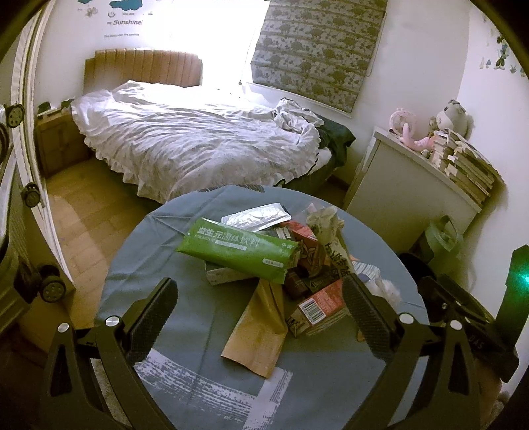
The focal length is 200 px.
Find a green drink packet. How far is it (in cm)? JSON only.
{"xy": [236, 253], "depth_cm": 23.3}
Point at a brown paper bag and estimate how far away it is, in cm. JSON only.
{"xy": [256, 327], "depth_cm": 21.5}
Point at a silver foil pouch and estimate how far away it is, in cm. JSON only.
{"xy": [256, 217], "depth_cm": 29.2}
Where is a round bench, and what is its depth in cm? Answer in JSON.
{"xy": [172, 232], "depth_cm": 30.4}
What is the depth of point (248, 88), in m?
2.012
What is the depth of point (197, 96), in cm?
178.2
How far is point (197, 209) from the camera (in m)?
0.358
